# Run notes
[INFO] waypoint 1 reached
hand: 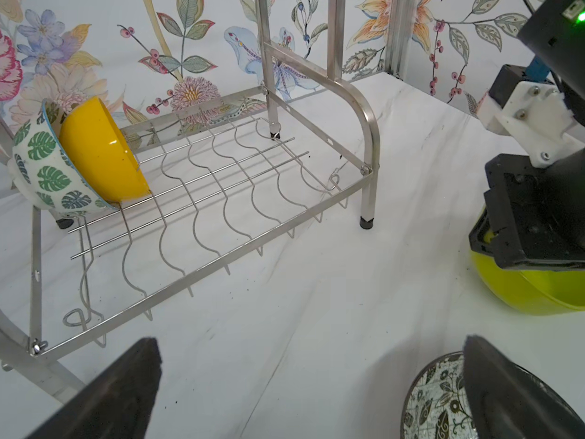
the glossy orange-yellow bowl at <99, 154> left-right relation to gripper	Left
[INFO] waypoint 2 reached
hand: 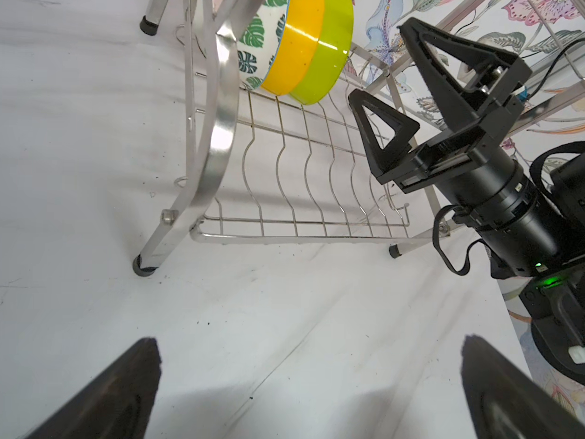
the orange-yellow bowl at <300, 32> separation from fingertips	9 inches
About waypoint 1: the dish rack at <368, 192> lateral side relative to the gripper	Right
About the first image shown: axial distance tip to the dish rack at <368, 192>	10 inches
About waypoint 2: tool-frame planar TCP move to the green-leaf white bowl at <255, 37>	1 inch to the left, then 3 inches up
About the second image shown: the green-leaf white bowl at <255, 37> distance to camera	9 inches
